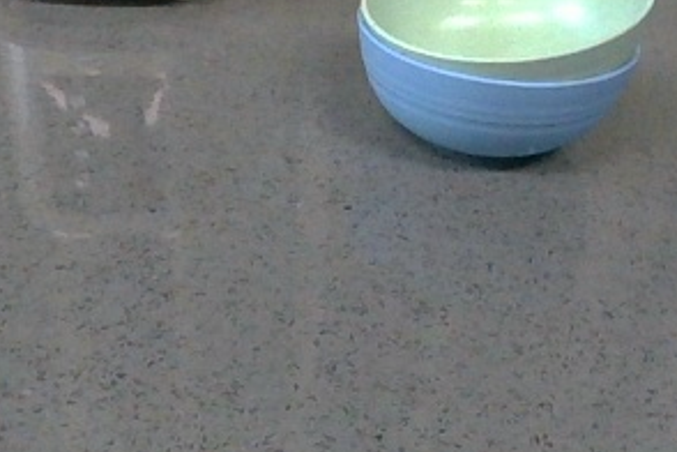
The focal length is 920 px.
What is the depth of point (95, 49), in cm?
53.8
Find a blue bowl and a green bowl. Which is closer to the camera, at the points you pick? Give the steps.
Blue bowl: pixel (480, 116), depth: about 40.6 cm
Green bowl: pixel (514, 5), depth: about 48.7 cm
Compare the depths: 40.6 < 48.7
Closer: blue bowl
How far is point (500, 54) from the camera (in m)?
0.488
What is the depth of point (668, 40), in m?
0.590
